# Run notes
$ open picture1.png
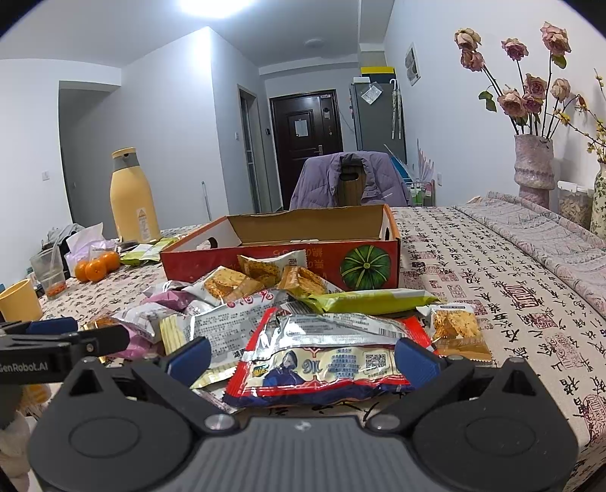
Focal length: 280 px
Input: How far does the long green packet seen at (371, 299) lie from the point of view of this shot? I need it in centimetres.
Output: 25.5 centimetres
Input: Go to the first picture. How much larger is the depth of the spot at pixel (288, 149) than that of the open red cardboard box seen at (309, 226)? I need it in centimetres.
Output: 405.0 centimetres
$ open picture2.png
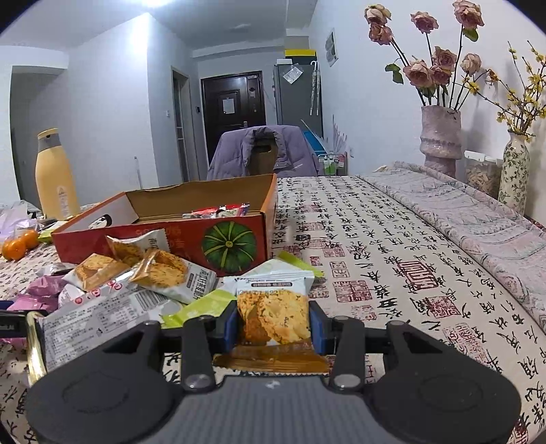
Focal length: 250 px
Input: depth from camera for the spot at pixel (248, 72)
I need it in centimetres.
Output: 386.9 centimetres
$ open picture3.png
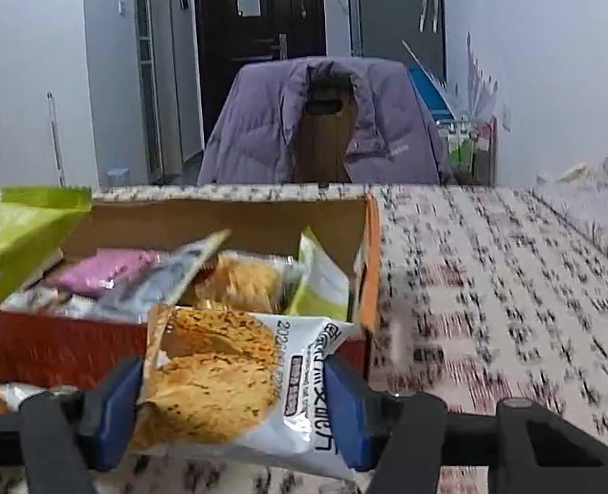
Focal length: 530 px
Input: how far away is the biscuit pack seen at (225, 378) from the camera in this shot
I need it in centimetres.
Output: 13.9 centimetres
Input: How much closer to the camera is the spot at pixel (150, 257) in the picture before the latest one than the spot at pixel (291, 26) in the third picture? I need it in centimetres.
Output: 429.2 centimetres
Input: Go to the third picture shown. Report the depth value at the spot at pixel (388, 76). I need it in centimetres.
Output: 124.7 centimetres
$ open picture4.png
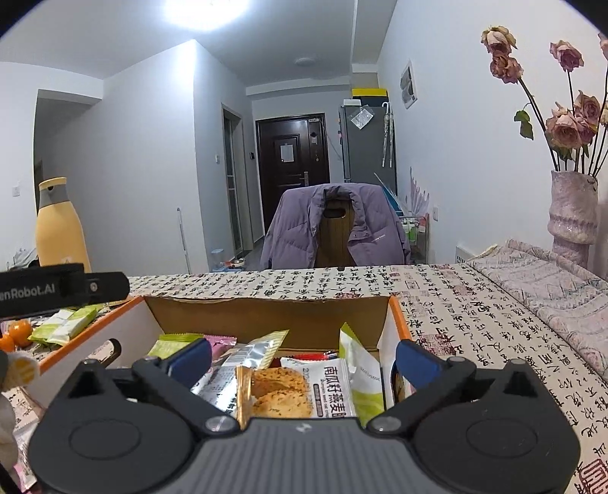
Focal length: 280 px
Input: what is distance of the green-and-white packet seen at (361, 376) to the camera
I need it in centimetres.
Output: 22.1 centimetres
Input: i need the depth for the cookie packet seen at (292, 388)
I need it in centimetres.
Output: 17.3 centimetres
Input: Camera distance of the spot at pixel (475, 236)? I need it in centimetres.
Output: 114.9 centimetres
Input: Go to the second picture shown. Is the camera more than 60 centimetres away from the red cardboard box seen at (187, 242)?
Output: no
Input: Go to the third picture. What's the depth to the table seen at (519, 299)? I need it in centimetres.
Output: 41.4 centimetres
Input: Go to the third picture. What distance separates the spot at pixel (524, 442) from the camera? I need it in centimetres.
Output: 7.6 centimetres
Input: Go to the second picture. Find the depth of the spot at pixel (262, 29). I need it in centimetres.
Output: 294.1 centimetres
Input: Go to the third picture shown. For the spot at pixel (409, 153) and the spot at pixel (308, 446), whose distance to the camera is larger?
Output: the spot at pixel (409, 153)
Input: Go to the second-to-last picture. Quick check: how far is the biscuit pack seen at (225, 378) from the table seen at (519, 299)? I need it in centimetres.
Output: 33.9 centimetres
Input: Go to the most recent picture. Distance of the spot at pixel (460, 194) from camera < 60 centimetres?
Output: no
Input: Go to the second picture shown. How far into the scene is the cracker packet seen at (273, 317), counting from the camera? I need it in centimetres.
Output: 12.1 centimetres
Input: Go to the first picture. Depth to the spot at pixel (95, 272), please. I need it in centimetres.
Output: 49.9 centimetres
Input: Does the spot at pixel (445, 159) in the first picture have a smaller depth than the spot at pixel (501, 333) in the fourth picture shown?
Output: no
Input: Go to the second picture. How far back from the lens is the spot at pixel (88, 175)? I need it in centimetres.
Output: 255.1 centimetres
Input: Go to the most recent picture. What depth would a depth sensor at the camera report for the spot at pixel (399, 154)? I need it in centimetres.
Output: 251.0 centimetres
